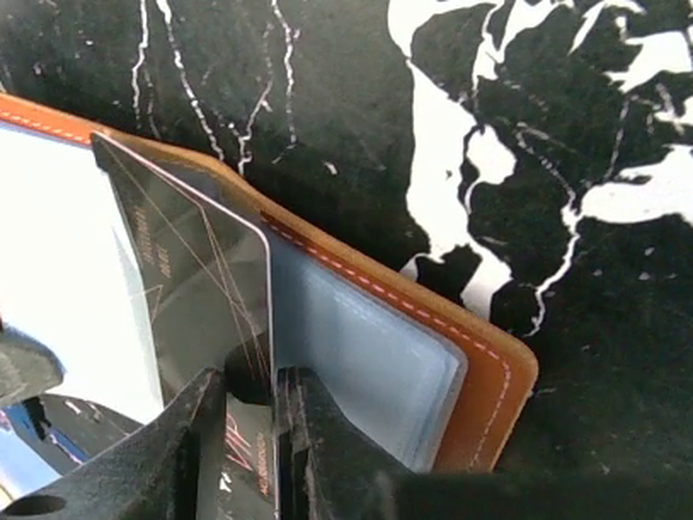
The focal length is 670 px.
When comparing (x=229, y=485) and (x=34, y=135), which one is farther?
(x=229, y=485)

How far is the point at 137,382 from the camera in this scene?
0.184 m

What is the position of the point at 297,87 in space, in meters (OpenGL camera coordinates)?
(-0.009, 0.029, -0.116)

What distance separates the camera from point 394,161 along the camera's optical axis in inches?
4.39

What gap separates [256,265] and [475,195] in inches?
1.64

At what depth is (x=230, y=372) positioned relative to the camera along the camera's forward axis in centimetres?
14.7

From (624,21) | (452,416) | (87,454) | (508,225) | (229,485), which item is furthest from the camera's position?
(87,454)

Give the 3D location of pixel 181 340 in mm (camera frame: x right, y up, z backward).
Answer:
(-40, -19, -157)

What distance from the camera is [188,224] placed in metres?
0.131

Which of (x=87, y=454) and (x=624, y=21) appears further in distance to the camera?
(x=87, y=454)

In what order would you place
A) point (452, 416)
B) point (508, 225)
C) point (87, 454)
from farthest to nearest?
point (87, 454), point (452, 416), point (508, 225)

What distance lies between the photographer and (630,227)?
0.093 metres

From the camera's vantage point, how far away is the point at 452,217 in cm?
11.0

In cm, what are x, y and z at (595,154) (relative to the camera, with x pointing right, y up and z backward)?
(3.2, 1.4, -9.1)

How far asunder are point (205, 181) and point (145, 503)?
0.072 meters

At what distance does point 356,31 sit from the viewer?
0.337 ft

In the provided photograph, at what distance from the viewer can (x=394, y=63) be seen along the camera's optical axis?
0.334ft

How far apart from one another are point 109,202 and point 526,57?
0.096 metres

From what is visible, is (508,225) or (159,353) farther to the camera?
(159,353)

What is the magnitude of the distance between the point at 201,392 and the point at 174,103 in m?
0.060

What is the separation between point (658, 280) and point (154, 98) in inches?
4.01

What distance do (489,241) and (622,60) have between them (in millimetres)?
34

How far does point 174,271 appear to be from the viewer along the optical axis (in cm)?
14.4
